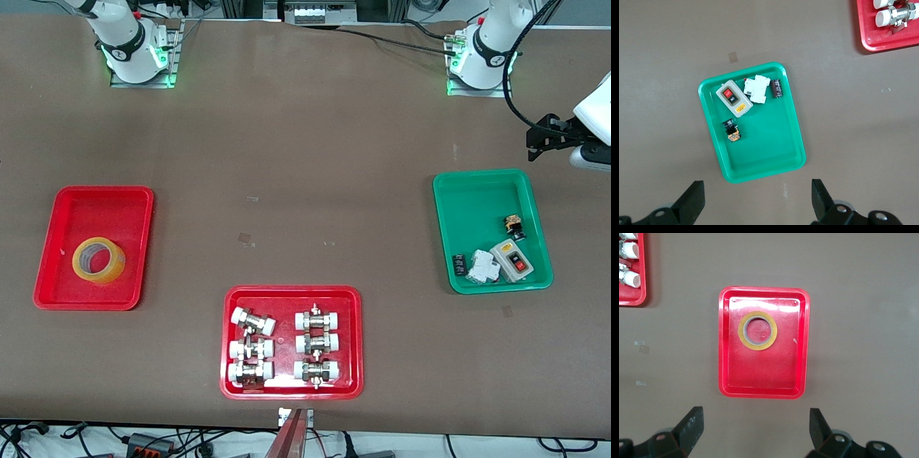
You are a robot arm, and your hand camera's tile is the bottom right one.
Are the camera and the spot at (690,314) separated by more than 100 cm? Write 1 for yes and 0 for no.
0
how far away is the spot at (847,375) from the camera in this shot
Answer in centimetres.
57.9
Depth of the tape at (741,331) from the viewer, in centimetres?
51.8
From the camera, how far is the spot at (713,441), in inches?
23.9
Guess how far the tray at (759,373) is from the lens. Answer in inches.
22.8
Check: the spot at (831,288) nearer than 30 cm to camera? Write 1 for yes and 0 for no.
0
